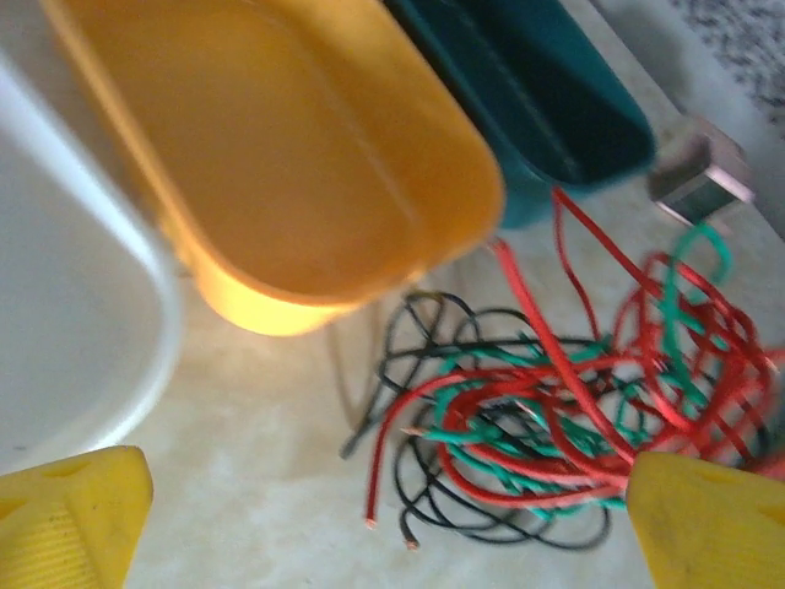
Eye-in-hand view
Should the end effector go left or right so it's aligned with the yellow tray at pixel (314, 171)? left
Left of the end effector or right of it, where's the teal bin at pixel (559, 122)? right
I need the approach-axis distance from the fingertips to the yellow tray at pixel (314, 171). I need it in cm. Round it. 21 centimeters
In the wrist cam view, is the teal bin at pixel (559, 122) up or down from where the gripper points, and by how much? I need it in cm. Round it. 3 centimeters up
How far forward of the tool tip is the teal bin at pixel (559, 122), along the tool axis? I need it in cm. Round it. 35 centimeters
